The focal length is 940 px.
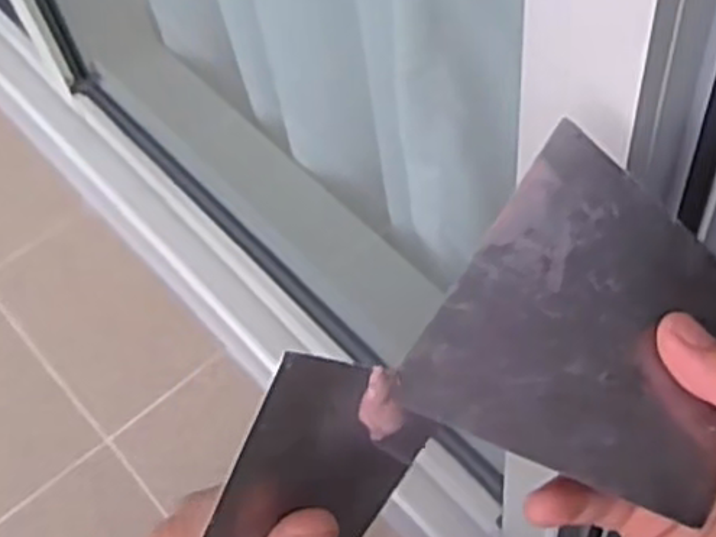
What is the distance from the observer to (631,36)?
0.912 feet

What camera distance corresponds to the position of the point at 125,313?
3.748 feet

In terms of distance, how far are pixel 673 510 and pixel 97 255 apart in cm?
103.6

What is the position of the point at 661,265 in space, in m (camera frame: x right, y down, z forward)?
(0.095, -0.001, 0.286)

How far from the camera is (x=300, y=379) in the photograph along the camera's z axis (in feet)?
0.73

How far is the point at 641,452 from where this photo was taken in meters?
0.27

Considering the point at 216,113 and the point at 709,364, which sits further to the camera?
the point at 216,113

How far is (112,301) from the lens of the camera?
115.9 cm

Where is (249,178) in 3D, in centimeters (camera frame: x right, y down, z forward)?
(-11.9, -10.0, 105.9)

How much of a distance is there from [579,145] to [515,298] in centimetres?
5.9

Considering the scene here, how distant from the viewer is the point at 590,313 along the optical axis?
10.90 inches

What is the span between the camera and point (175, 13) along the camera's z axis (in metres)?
1.02

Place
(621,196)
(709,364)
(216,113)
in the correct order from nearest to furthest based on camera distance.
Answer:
1. (709,364)
2. (621,196)
3. (216,113)

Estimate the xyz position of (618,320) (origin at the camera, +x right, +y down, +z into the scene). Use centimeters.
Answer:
(7.9, 1.6, 27.7)

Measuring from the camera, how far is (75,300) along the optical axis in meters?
1.16

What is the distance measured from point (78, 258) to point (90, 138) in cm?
18.1

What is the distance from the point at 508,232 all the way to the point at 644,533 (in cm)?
11.1

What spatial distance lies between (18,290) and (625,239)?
1017 mm

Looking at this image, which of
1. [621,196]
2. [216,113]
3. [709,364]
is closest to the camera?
[709,364]

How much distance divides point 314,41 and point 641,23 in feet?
1.83

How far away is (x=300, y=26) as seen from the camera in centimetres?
80.1

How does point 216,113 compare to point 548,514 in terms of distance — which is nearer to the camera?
point 548,514
